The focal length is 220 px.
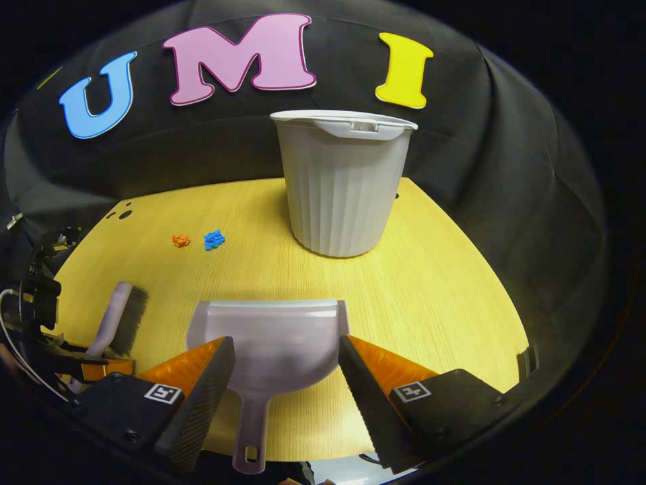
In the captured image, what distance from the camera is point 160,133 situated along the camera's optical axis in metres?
0.406

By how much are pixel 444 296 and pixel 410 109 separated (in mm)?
579

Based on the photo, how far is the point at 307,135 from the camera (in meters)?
0.227

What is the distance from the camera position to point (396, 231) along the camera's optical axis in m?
0.421

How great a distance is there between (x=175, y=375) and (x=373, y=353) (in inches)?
4.47

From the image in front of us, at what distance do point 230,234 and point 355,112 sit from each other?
391 millimetres

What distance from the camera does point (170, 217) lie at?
45.3 cm

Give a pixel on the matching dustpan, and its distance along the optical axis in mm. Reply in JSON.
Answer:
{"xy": [267, 343], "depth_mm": 228}

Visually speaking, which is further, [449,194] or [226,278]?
[449,194]

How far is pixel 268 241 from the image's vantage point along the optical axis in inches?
15.24

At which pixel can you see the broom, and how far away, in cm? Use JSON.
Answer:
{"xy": [116, 319], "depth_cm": 17.5}

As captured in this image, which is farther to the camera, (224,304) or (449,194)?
(449,194)

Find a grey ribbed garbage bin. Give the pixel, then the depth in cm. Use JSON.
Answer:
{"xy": [342, 182], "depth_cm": 25.9}

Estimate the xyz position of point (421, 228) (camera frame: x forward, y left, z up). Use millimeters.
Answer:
(432, -216, 34)

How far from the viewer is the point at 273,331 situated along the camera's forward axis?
0.241 meters

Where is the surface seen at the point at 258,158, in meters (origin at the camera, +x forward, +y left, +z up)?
(0.560, 0.178, 0.278)

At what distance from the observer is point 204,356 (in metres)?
0.098

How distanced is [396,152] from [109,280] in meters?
0.571

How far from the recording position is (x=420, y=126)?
53.5 cm

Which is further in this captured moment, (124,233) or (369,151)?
(124,233)
